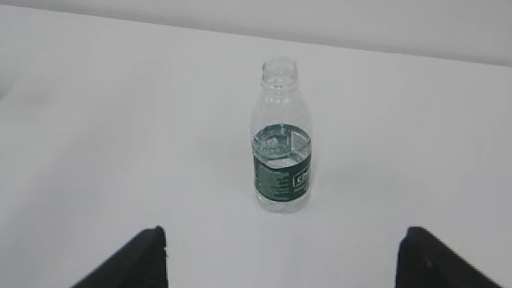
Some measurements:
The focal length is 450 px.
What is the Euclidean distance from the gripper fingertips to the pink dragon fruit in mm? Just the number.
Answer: no pink dragon fruit visible
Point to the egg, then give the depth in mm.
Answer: no egg in view
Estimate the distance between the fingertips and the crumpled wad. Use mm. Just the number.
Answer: no crumpled wad in this image
